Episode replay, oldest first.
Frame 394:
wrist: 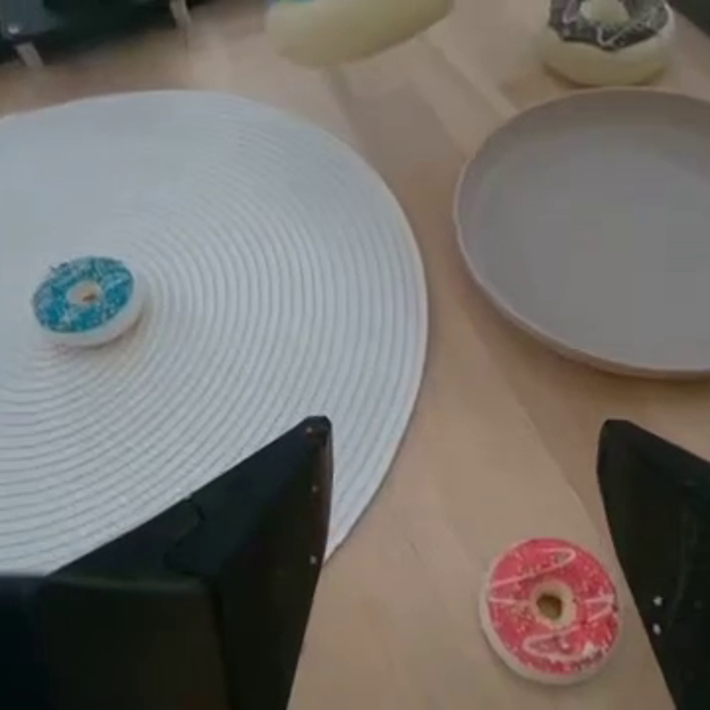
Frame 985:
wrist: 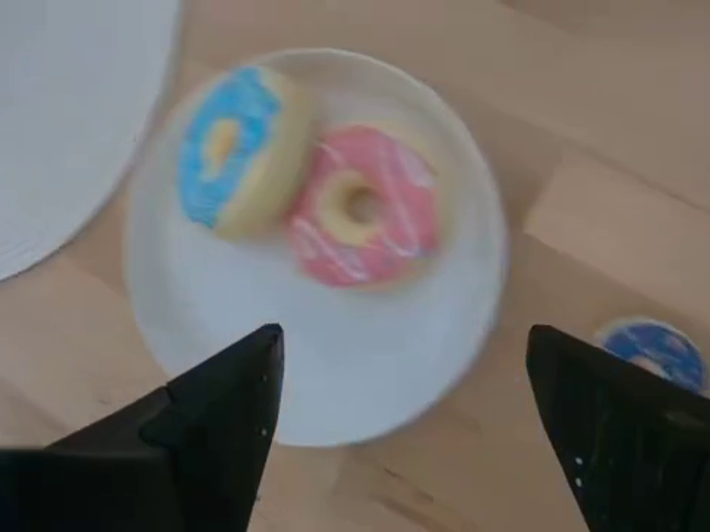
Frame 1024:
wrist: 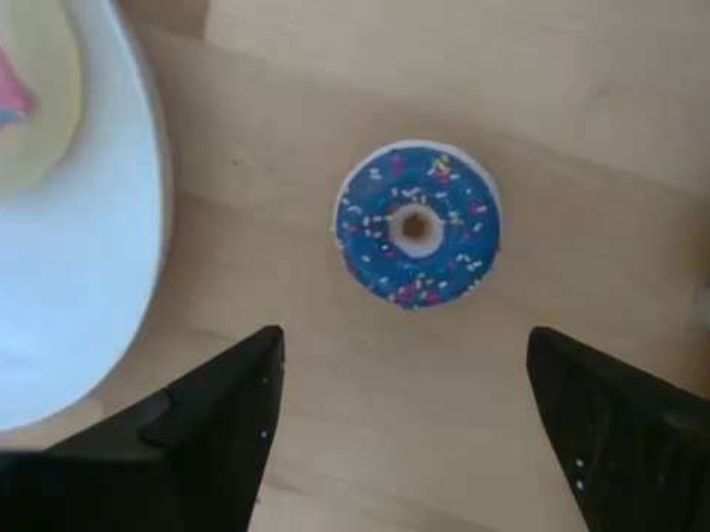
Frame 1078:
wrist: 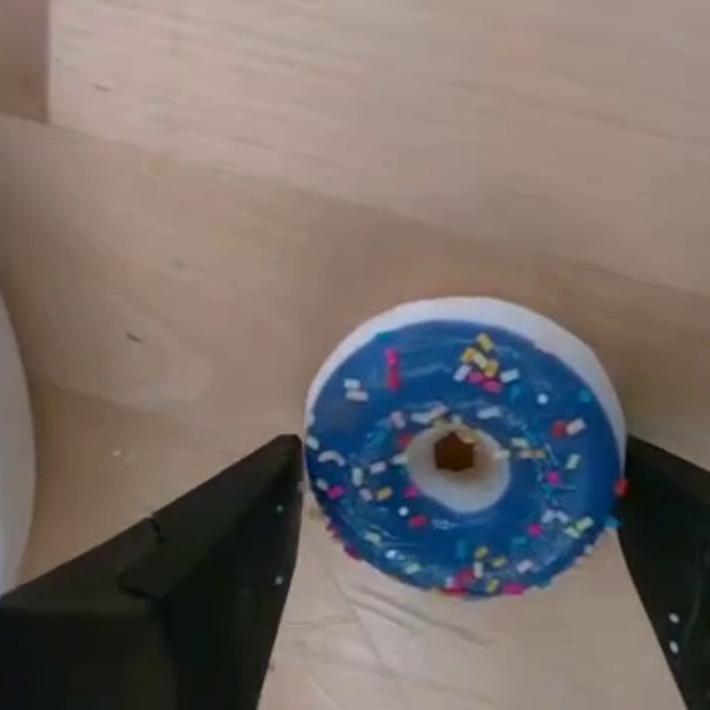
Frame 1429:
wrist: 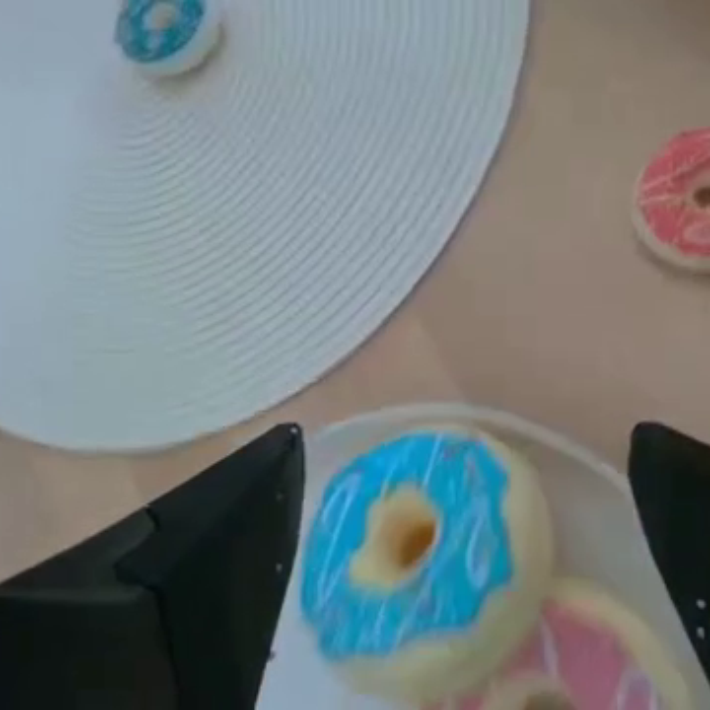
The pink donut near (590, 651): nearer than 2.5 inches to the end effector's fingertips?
no
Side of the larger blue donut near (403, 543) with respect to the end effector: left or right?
left
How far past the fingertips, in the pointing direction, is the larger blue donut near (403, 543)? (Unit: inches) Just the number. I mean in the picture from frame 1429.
2.6
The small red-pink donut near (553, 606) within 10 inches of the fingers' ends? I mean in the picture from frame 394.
yes
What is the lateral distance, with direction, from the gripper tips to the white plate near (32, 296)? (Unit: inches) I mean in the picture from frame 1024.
left 5.3
